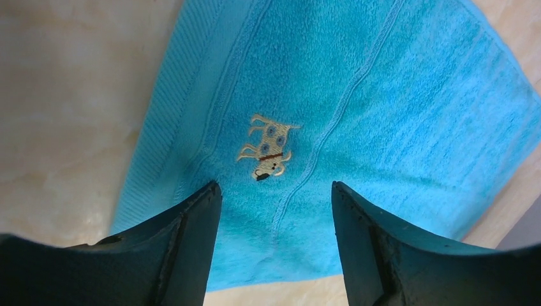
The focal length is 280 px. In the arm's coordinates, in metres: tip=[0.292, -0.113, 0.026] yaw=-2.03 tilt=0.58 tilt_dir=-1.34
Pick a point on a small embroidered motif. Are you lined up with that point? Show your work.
Small embroidered motif: at (267, 153)
Spot straight below the gripper: (261, 173)
Error right in the picture ≈ 0.003 m
Error up in the picture ≈ 0.013 m
Picture right, in the arm's axes = (cos(yaw), sin(yaw)) = (cos(-2.03), sin(-2.03)) = (-0.443, -0.896)
Picture up, in the arm's axes = (-sin(yaw), cos(yaw)) = (0.896, -0.443)
Move = error right · picture right + error up · picture up = 0.003 · (-0.443, -0.896) + 0.013 · (0.896, -0.443) = (0.010, -0.008) m
Target = tip + move = (0.292, -0.113) + (0.010, -0.008) = (0.302, -0.121) m
Distance to move = √(0.010² + (-0.008)²) = 0.013 m
Lined up (within 0.02 m)? 0.013 < 0.02, so yes
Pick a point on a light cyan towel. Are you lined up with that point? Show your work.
Light cyan towel: at (386, 85)
Spot straight below the gripper: (261, 173)
Error right in the picture ≈ 0.088 m
Error up in the picture ≈ 0.041 m
Picture right, in the arm's axes = (cos(yaw), sin(yaw)) = (cos(-2.03), sin(-2.03)) = (-0.443, -0.896)
Picture up, in the arm's axes = (-sin(yaw), cos(yaw)) = (0.896, -0.443)
Move = error right · picture right + error up · picture up = 0.088 · (-0.443, -0.896) + 0.041 · (0.896, -0.443) = (-0.002, -0.097) m
Target = tip + move = (0.292, -0.113) + (-0.002, -0.097) = (0.290, -0.210) m
Distance to move = √((-0.002)² + (-0.097)²) = 0.097 m
Lined up (within 0.02 m)? 0.097 ≥ 0.02, so no
